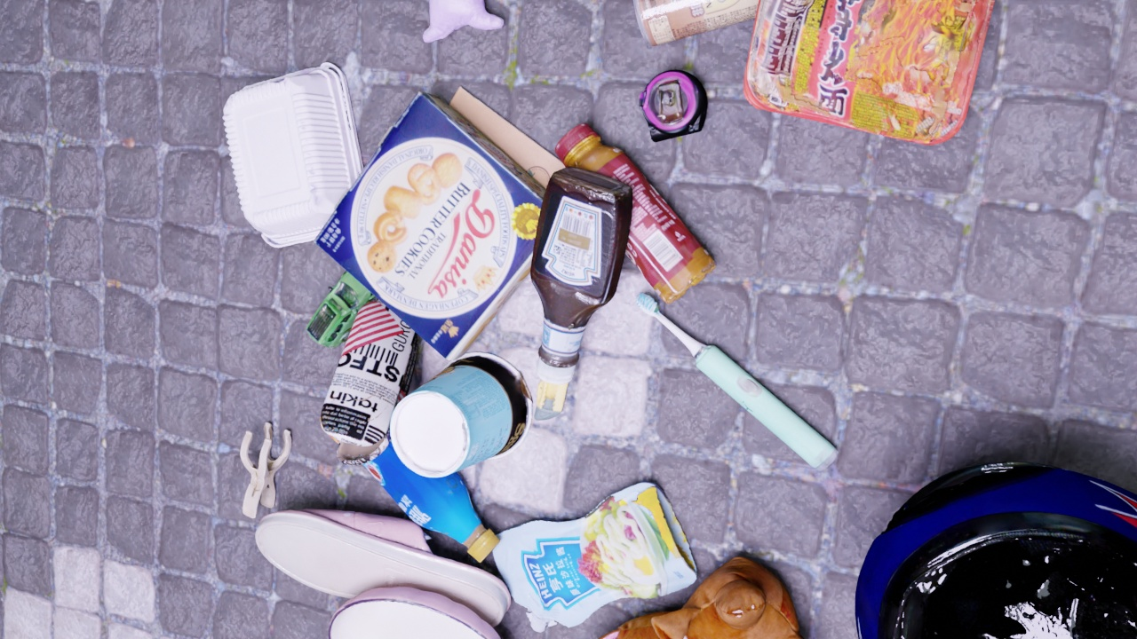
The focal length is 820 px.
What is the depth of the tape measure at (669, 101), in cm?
71.3
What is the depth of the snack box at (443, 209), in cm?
77.5
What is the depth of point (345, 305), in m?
0.83
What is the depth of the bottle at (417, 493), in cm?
82.0
